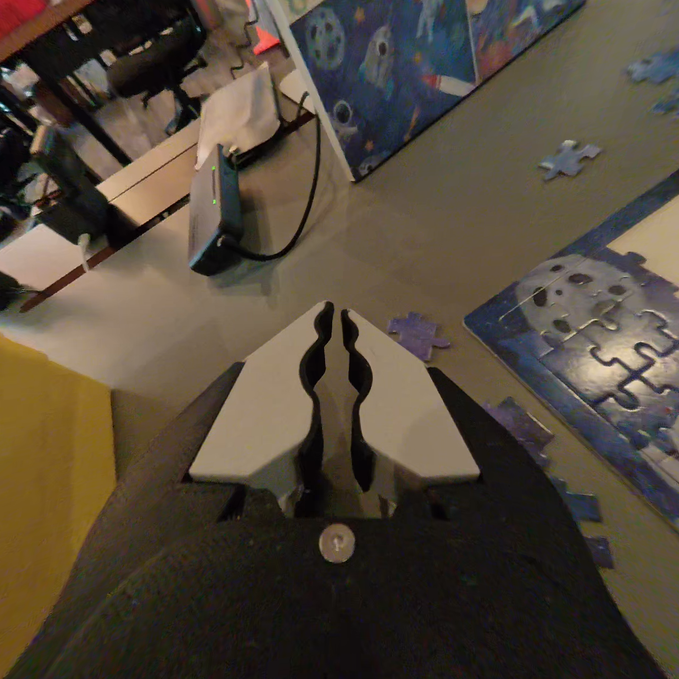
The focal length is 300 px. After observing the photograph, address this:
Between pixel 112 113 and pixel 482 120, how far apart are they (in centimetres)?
363.0

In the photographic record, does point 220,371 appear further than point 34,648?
Yes

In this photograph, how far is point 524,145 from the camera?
235 mm

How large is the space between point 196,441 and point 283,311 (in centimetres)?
16.7

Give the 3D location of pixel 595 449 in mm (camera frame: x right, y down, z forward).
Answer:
(121, 52, 140)

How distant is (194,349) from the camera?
242 millimetres

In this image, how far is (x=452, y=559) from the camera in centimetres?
4.8

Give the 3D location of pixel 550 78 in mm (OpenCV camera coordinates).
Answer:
(185, -228, 259)

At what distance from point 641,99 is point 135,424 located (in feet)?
1.473

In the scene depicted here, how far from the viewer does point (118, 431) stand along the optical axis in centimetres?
22.7

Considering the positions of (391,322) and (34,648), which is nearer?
(34,648)

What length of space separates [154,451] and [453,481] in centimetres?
6.7

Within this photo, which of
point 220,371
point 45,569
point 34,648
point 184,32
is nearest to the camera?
point 34,648

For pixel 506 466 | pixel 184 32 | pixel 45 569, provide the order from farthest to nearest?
pixel 184 32, pixel 45 569, pixel 506 466

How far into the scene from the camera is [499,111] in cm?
26.0

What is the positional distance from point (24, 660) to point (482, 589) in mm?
66

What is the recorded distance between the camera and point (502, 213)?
0.700 feet

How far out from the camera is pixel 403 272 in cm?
21.6

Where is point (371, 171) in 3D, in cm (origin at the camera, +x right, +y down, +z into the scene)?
(3.0, -15.4, 27.5)

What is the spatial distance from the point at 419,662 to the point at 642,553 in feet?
0.485

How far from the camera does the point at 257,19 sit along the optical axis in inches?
76.58

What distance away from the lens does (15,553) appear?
133mm

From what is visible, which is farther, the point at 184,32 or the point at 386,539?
the point at 184,32
